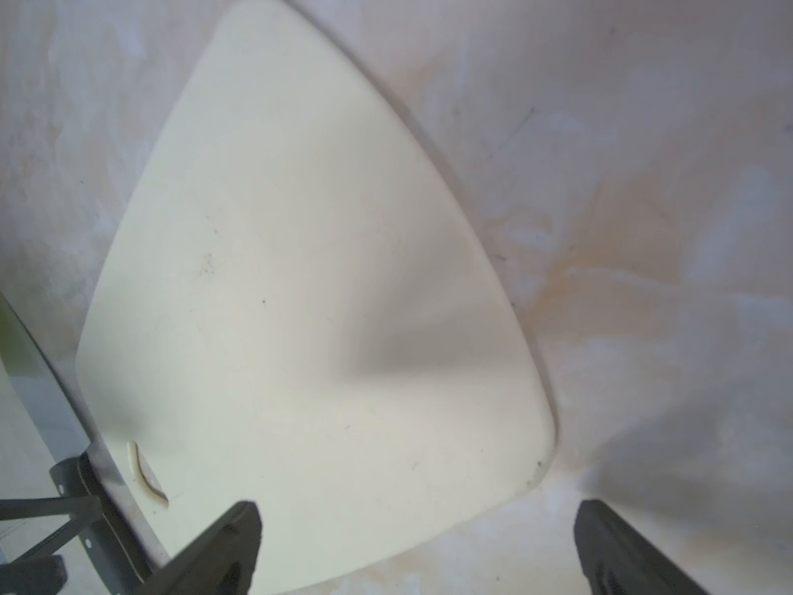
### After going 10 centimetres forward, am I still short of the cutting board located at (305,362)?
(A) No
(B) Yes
(A) No

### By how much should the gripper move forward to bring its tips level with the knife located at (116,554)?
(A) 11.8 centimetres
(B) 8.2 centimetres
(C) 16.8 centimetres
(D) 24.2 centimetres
(B) 8.2 centimetres

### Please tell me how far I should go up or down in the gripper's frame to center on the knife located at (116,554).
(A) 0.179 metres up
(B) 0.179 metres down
(B) 0.179 metres down

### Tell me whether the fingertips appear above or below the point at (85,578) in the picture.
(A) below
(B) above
(B) above

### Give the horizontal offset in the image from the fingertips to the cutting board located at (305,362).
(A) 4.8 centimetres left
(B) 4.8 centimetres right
(A) 4.8 centimetres left

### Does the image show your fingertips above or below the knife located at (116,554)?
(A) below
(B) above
(B) above

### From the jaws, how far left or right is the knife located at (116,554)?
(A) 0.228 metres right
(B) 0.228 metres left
(B) 0.228 metres left

